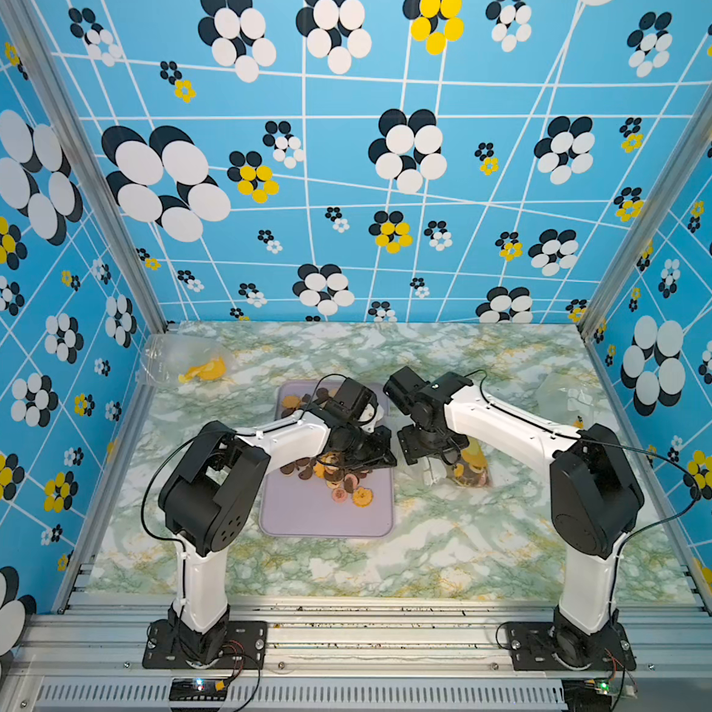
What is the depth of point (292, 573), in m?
0.832
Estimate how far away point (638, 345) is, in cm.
106.6
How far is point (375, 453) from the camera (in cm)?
83.0
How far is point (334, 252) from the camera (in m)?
1.088
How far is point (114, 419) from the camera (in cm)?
105.5
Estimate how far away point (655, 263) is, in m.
1.003
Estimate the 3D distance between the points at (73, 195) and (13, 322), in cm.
31.3
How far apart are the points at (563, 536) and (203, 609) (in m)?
0.484
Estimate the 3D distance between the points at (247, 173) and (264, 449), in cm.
65.2
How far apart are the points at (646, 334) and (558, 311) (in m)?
0.235
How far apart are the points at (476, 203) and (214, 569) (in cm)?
88.1
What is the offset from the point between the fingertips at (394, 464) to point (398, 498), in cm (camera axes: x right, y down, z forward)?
0.8, 7.1, 0.3
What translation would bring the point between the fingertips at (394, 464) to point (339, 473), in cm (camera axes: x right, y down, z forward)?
-11.5, 2.4, 1.8
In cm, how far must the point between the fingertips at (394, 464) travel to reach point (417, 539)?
15.1
